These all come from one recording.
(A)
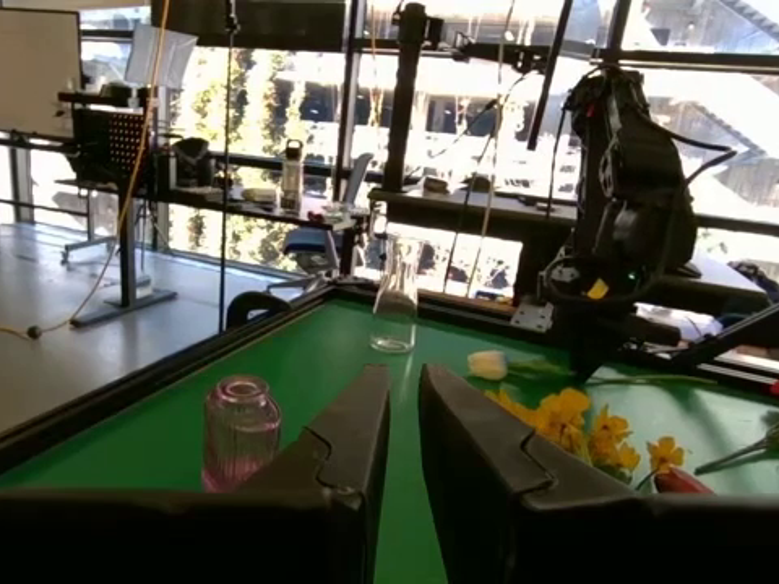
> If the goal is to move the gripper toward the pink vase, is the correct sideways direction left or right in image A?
left
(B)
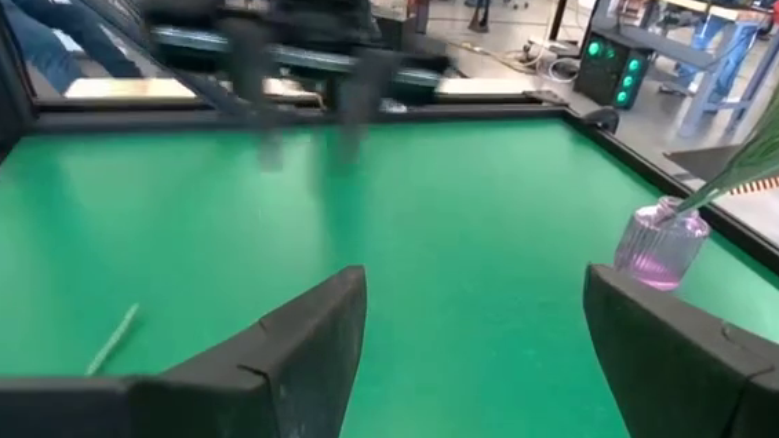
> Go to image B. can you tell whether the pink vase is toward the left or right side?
right
